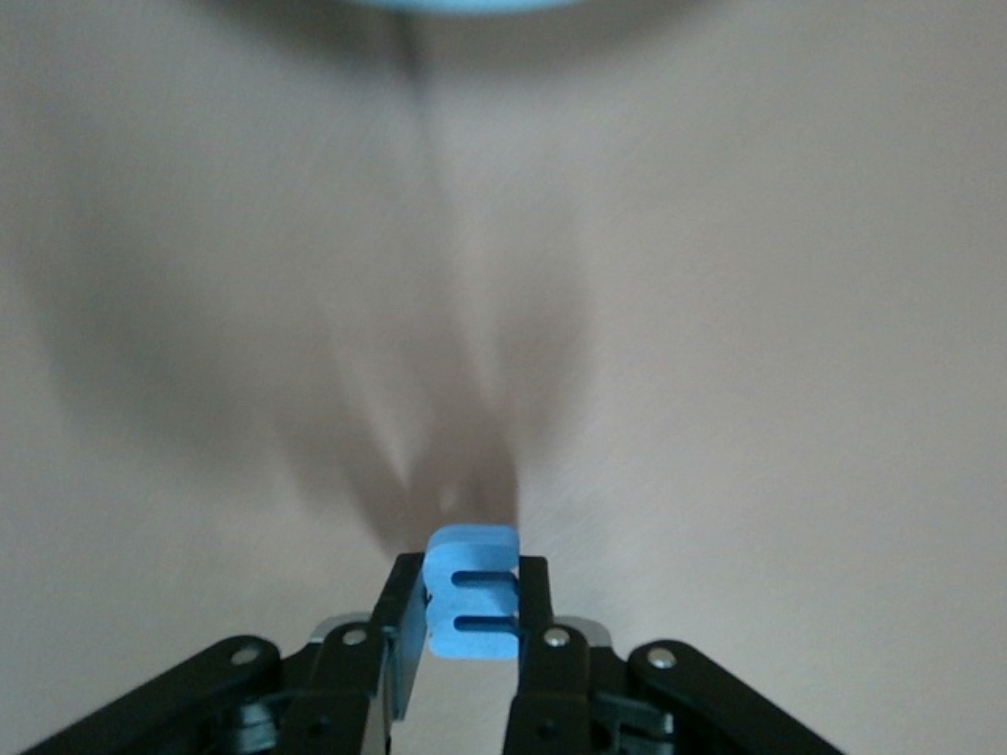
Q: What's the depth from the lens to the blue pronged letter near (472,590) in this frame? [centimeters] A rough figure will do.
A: approx. 14 centimeters
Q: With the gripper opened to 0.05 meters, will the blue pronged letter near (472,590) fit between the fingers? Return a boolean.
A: true
